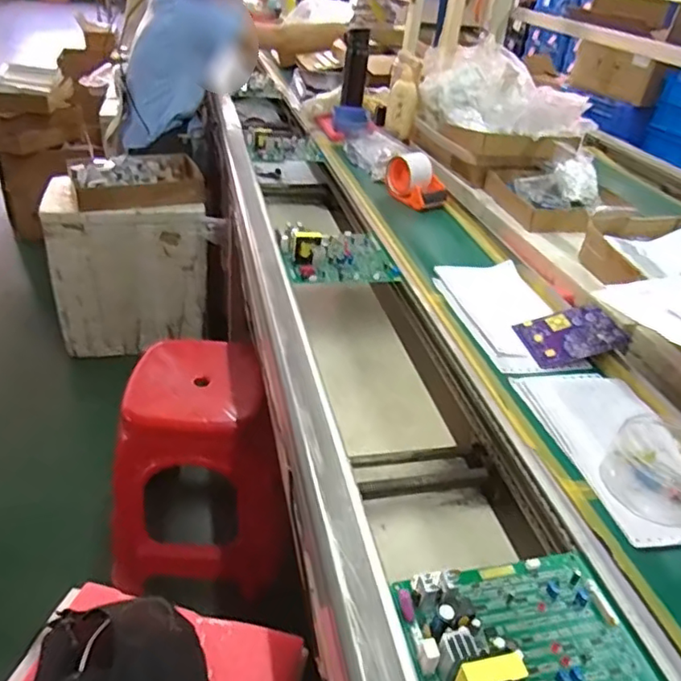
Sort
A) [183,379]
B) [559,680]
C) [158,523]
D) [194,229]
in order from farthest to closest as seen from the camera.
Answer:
[194,229] > [158,523] > [183,379] > [559,680]

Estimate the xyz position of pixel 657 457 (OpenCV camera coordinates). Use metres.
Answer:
(0.336, 0.124, 0.612)

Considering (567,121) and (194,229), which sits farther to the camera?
(194,229)

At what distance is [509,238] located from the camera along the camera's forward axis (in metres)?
1.048

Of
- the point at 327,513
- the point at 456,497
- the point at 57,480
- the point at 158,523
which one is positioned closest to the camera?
the point at 327,513

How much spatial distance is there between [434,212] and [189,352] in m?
0.587

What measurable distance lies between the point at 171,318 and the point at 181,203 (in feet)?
1.231

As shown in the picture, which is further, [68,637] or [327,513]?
[68,637]

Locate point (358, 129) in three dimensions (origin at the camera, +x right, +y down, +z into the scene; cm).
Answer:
(4.4, -51.0, 139.1)

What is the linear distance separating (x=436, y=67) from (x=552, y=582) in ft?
4.092

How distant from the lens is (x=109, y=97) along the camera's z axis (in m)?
2.558

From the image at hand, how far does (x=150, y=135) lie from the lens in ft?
6.283

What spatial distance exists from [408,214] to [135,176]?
3.051ft

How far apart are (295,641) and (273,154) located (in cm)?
106.6

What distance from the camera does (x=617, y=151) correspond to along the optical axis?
5.517ft

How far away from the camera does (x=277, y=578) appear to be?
1156mm

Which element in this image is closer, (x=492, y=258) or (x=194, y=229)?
(x=492, y=258)

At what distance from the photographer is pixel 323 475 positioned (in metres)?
0.549

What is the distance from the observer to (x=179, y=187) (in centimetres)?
166.2

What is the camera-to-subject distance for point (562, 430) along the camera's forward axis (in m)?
0.637

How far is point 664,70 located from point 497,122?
4.737 feet

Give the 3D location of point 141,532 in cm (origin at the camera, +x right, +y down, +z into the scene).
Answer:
(-40.3, 38.8, 116.6)

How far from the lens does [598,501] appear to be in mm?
559
